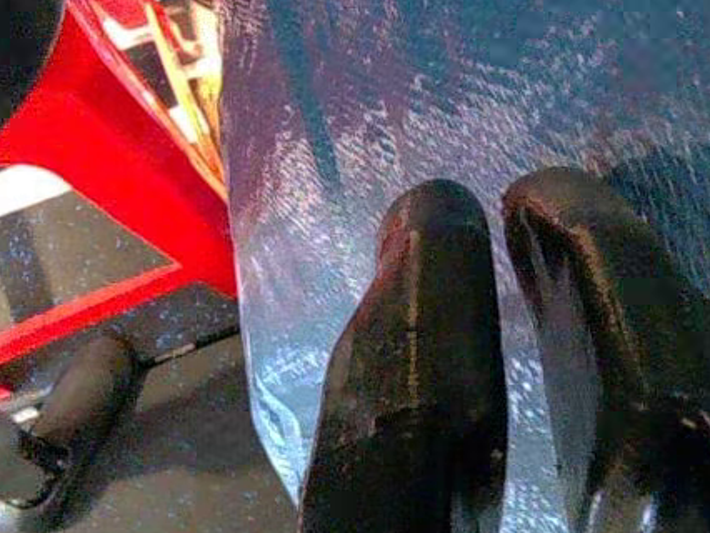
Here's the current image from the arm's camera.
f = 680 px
How far into the scene is the point at x=202, y=372, counting from the camera?
1. 71 centimeters
2. 33 centimeters
3. 150 centimeters
-> 1.
How far into the scene is the point at x=400, y=105, counting from the camera?
1. 26 centimeters
2. 16 centimeters
3. 73 centimeters
4. 44 centimeters
-> 2.
How far into the scene is the point at x=107, y=518, counting from the camera?
1. 43 centimeters
2. 68 centimeters
-> 2.
